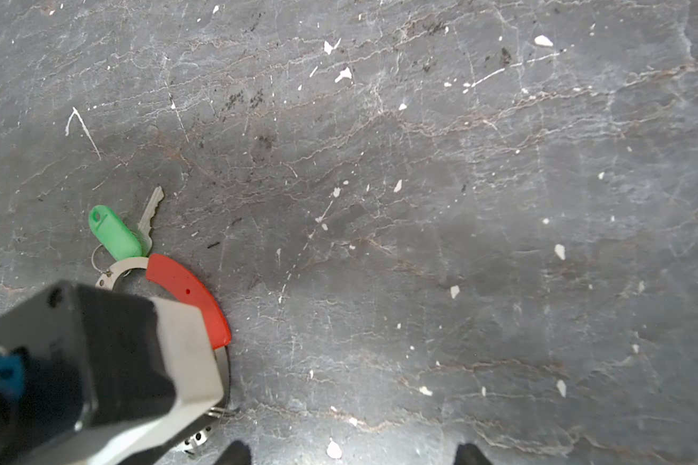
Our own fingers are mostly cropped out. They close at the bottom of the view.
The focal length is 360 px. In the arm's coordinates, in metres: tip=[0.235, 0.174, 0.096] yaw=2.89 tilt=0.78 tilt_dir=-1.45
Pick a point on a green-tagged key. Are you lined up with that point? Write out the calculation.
Green-tagged key: at (117, 233)
Going straight down, the gripper lands at: (410, 407)
Offset right in the image ~ -0.195 m
Offset up in the image ~ 0.099 m
Image right, in the arm's axes = (cos(yaw), sin(yaw)) = (cos(2.89), sin(2.89)) = (-0.969, 0.249)
Image up, in the arm's axes = (-sin(yaw), cos(yaw)) = (-0.249, -0.969)
Move = offset right * image right + offset up * image up = -0.195 * (-0.969, 0.249) + 0.099 * (-0.249, -0.969) = (0.164, -0.144) m
New position = tip + move = (0.235, 0.174) + (0.164, -0.144) = (0.399, 0.030) m
Length of the move = sqrt(0.164**2 + (-0.144)**2) = 0.218 m
Lined up (within 0.02 m)? 0.218 >= 0.02, so no
